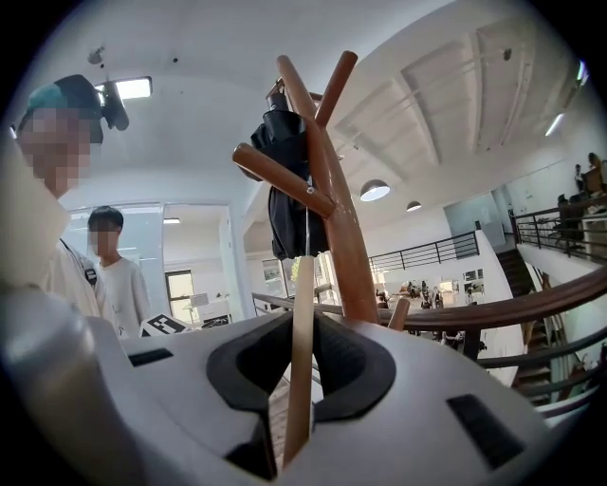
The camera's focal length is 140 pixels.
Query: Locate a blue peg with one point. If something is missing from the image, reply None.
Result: None
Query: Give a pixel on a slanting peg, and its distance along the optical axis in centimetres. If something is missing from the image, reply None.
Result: [280, 176], 9.8 centimeters
